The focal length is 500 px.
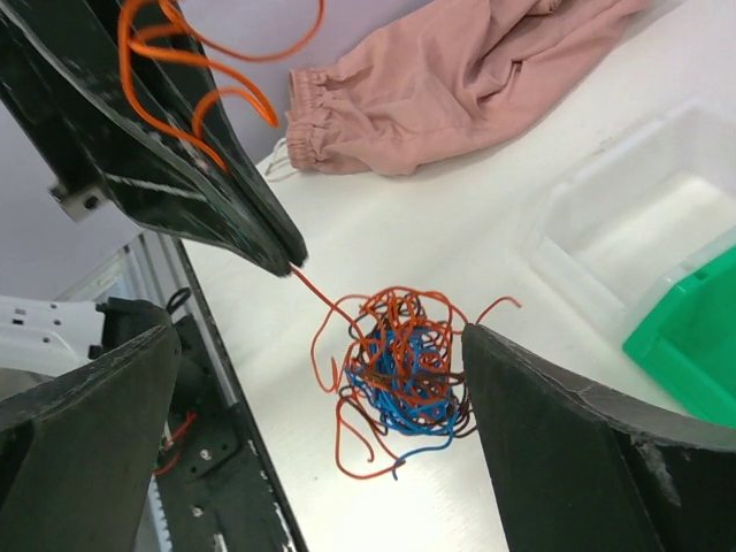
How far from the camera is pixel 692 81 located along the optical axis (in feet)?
1.737

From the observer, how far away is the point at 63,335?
402mm

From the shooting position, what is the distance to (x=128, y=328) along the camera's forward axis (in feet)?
1.440

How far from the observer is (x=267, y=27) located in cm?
64.6

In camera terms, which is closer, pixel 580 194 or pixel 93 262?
pixel 580 194

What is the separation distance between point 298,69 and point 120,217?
1.116ft

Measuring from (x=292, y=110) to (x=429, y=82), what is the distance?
21.8 centimetres

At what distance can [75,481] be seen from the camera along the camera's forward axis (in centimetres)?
8.3

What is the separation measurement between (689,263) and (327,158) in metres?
0.407

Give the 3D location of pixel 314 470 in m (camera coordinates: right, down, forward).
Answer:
(-0.050, 0.180, 0.454)

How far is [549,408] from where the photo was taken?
95 millimetres

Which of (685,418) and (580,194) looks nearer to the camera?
(685,418)

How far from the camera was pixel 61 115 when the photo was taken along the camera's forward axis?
16.2 centimetres

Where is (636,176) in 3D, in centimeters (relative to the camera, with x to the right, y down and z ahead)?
(23.3, -8.7, 45.6)

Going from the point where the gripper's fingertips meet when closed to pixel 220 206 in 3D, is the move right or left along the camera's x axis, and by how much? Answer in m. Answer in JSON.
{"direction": "left", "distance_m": 0.034}

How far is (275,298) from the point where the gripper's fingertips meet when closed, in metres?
0.440

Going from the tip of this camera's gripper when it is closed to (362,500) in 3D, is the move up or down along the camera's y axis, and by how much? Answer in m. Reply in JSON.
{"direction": "down", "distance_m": 0.176}

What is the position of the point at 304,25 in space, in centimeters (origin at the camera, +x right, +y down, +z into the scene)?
(-8.8, -34.2, 67.2)

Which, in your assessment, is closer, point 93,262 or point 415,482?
point 415,482

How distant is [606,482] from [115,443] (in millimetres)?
92

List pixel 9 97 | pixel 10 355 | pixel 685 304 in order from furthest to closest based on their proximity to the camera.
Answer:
pixel 10 355 → pixel 685 304 → pixel 9 97

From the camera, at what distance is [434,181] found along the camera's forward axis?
582 millimetres

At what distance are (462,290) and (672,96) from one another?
291 mm

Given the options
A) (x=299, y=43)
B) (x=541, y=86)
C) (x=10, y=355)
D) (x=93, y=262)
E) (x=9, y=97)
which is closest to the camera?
(x=9, y=97)

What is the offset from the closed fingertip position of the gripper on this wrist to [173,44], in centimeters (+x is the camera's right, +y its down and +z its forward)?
(-4.8, -9.3, 0.7)

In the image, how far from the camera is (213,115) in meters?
0.160

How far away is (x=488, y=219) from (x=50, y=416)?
493 mm
